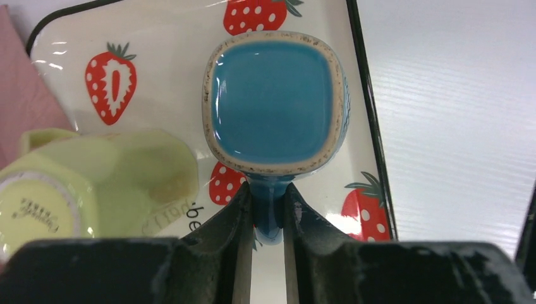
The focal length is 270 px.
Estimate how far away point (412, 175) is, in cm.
21.9
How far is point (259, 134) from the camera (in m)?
0.10
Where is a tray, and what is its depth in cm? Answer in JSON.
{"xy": [172, 31], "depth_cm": 22.1}
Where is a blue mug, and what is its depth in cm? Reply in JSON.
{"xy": [276, 96], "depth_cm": 9.7}
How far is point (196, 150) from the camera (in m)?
0.23
